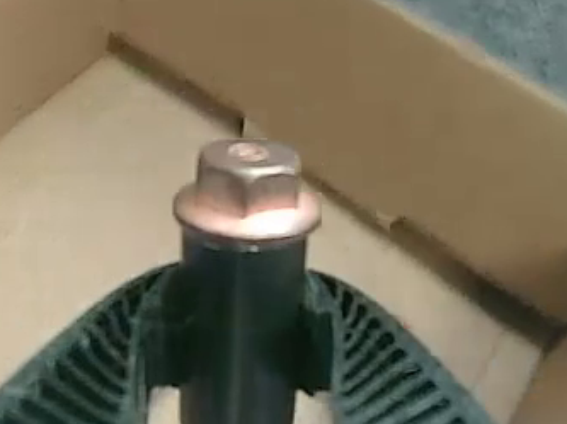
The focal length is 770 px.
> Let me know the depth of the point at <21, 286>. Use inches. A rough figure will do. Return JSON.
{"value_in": 7}
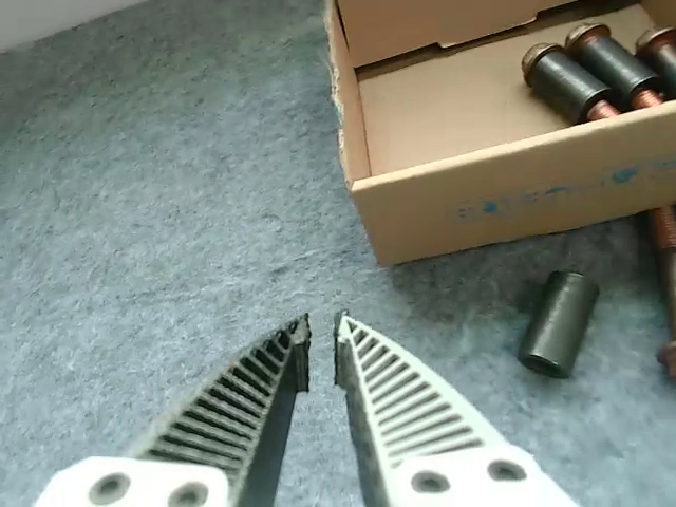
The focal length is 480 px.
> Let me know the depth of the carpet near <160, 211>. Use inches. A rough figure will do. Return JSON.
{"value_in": 11}
